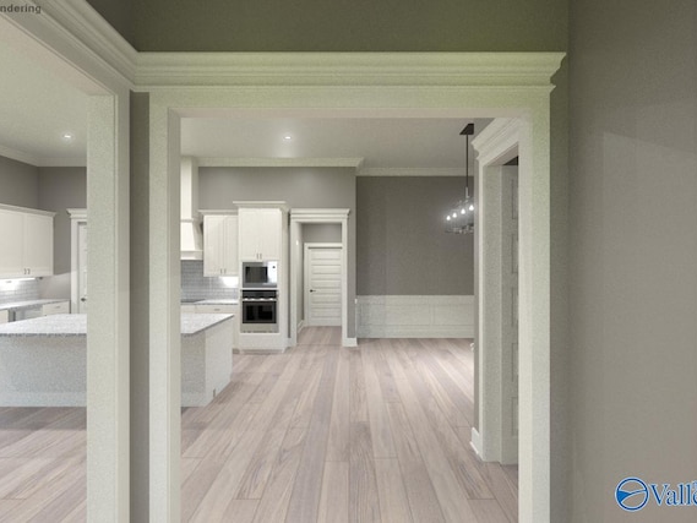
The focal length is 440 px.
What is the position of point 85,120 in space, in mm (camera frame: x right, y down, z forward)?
(-3280, -1756, 5503)

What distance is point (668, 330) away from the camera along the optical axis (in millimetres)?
1301

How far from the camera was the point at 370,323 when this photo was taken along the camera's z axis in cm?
823

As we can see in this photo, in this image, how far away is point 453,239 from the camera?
822 centimetres

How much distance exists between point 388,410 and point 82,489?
2.59 m

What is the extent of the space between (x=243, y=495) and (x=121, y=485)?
1079mm

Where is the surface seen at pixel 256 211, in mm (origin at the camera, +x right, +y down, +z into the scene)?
(-1473, -807, 7077)

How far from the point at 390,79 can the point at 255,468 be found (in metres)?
2.69

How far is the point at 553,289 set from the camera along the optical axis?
1.90 metres

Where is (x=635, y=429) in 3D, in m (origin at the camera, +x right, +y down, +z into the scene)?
(0.94, 0.55, 1.45)

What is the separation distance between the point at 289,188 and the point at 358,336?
9.79 ft

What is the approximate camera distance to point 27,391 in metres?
4.43

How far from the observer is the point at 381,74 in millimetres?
1892

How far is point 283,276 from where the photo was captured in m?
7.13

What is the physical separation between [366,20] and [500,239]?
1.85 meters

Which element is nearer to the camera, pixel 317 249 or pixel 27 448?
pixel 27 448

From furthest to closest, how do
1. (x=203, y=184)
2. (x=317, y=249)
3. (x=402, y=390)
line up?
(x=317, y=249) > (x=203, y=184) > (x=402, y=390)

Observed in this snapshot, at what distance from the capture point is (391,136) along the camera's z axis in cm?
608

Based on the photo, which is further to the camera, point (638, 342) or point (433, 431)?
point (433, 431)

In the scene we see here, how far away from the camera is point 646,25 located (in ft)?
4.56

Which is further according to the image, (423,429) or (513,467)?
(423,429)

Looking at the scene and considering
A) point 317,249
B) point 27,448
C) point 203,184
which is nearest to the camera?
point 27,448

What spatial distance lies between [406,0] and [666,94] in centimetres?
112
